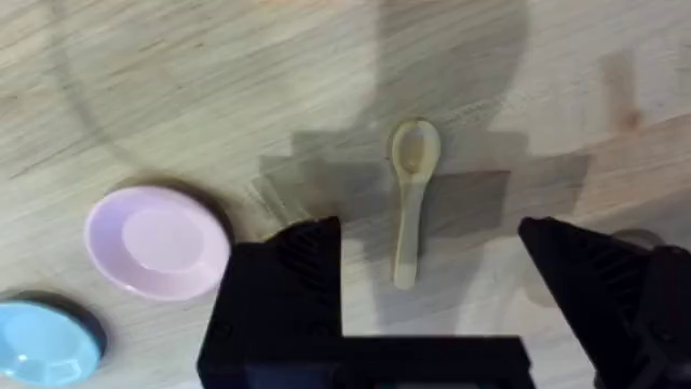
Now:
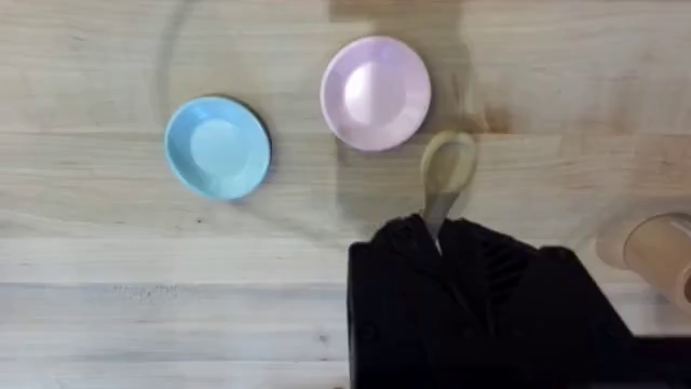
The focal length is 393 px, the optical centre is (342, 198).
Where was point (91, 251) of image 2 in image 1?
out of view
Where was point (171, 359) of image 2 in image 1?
out of view
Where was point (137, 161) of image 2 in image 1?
out of view
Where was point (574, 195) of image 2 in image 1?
[470, 254]
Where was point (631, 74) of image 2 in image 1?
[473, 104]
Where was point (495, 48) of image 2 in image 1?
[274, 140]
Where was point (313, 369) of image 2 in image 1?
out of view
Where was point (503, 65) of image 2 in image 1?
[297, 154]
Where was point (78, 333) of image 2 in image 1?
out of view
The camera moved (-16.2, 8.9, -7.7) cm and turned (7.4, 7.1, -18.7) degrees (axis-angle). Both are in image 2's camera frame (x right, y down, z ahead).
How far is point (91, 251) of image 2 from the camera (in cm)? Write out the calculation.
Same point in image 1: out of view, so can't triangulate
Estimated depth ≈ 34.3 cm
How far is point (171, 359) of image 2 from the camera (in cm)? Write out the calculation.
Same point in image 1: out of view, so can't triangulate
Estimated depth ≈ 39.0 cm
